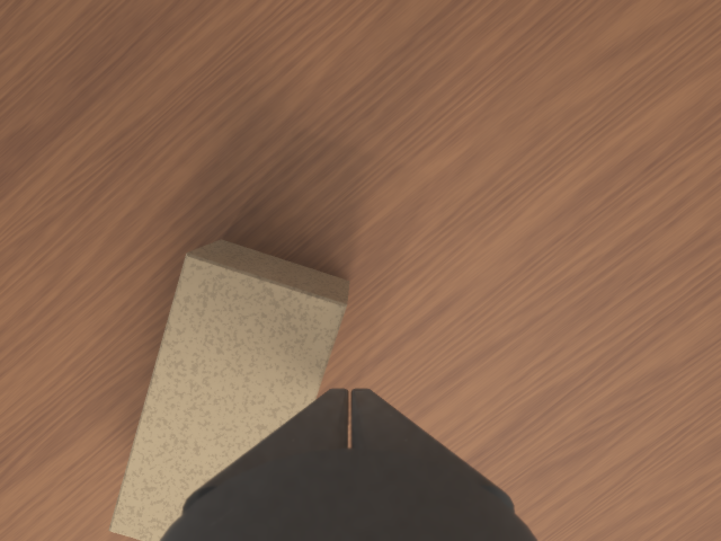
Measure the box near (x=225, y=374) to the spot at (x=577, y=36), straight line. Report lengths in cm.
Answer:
That's roughly 17.0 cm.
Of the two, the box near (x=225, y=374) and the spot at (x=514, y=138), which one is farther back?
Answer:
The spot at (x=514, y=138), by depth.
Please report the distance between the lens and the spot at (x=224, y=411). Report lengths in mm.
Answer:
Approximately 170 mm.
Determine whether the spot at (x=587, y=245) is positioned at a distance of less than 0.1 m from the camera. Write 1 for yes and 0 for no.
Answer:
0
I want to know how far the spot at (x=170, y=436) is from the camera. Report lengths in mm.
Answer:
Roughly 171 mm from the viewpoint.
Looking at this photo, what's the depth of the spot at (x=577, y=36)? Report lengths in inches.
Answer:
Estimated at 7.6 in.
